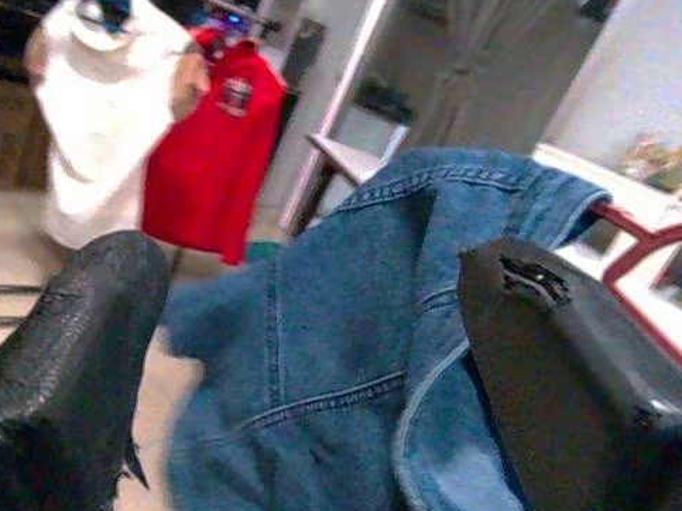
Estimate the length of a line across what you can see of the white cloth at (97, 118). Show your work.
Real size ≈ 24.8 cm
Edge pixels: (43, 113), (170, 125)
Apparent size = √((170 − 43)² + (125 − 113)²) = 128 px
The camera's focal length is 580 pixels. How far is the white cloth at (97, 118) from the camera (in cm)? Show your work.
Distance from the camera = focal length × real size ÷ apparent size = 580 × 24.8 ÷ 128 = 112.4 cm
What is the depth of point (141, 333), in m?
0.081
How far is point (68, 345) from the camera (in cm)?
6.7
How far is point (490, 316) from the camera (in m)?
0.089
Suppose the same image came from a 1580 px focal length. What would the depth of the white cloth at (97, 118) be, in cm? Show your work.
Distance from the camera = focal length × real size ÷ apparent size = 1580 × 24.8 ÷ 128 = 306.1 cm
